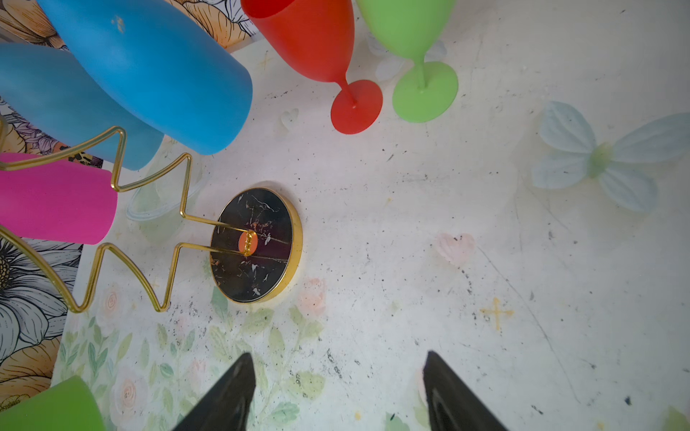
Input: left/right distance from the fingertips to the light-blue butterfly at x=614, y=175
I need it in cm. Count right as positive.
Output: +24.1
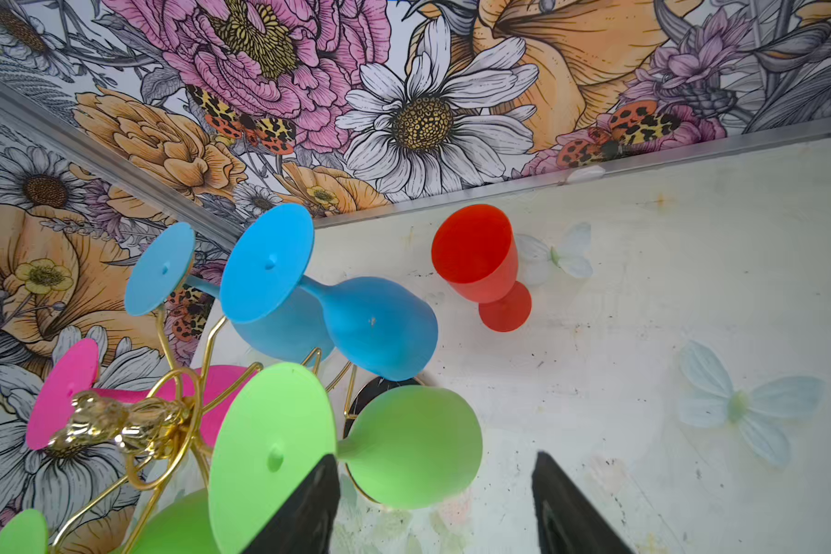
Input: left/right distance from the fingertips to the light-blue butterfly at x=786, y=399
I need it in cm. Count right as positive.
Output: +33.9
